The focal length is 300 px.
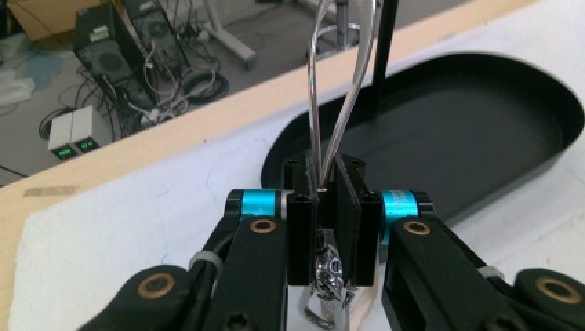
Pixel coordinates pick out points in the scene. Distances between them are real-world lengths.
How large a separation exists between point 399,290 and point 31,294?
31.4cm

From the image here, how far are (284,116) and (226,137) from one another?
0.226 ft

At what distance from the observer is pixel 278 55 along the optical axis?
160.3 cm

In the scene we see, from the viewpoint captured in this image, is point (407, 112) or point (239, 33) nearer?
point (407, 112)

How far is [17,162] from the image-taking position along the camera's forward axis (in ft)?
4.63

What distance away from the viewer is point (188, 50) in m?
1.75

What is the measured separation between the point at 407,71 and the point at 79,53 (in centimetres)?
134.5

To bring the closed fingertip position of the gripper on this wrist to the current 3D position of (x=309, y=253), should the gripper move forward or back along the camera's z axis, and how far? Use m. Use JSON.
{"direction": "back", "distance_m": 0.031}

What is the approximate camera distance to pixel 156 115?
1.40 meters

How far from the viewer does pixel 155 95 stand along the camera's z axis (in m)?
1.48

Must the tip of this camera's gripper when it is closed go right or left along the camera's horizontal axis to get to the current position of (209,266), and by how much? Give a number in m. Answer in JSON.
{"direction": "left", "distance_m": 0.027}

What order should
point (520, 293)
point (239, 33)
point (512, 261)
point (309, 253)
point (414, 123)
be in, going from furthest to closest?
point (239, 33)
point (414, 123)
point (512, 261)
point (309, 253)
point (520, 293)

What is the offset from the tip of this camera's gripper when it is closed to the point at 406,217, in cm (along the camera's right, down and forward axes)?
(1.9, 0.5, -3.9)

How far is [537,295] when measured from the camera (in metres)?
0.05

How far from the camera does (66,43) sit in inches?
76.84

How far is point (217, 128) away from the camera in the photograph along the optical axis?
36.9 cm

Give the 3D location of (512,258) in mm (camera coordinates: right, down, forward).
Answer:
(161, 68, 217)

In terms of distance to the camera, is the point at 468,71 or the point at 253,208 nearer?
the point at 253,208

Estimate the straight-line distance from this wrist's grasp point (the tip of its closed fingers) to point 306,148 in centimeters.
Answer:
19.7

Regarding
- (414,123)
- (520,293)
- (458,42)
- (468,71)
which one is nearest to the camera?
(520,293)

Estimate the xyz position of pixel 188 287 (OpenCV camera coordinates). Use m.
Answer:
(-0.019, 0.022, 0.054)

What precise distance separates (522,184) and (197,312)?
0.918 feet

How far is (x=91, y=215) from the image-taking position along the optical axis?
0.29 meters

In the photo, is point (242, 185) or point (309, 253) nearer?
point (309, 253)

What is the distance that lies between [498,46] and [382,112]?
188mm

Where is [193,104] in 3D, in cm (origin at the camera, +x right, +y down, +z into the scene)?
(-47.5, -29.6, 143.7)
